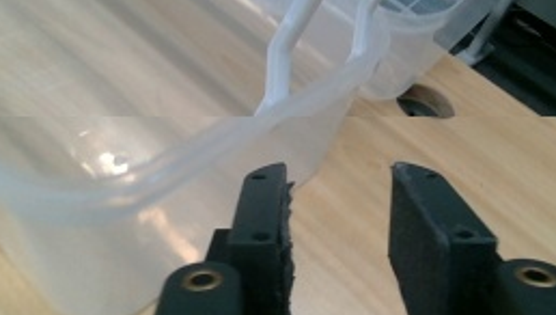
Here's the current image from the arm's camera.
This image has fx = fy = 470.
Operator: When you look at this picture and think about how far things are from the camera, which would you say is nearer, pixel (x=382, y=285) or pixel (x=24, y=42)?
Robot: Pixel (x=382, y=285).
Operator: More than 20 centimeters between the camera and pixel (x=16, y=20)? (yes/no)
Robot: Yes.
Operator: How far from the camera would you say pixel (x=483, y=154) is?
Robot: 33.4 centimeters.
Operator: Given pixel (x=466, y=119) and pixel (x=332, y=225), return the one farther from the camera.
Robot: Pixel (x=466, y=119).
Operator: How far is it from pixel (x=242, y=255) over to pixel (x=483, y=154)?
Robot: 30.3 centimeters.
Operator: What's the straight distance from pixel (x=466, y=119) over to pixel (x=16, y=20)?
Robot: 32.6 centimeters.
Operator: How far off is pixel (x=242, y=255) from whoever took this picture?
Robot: 7.4 centimeters.
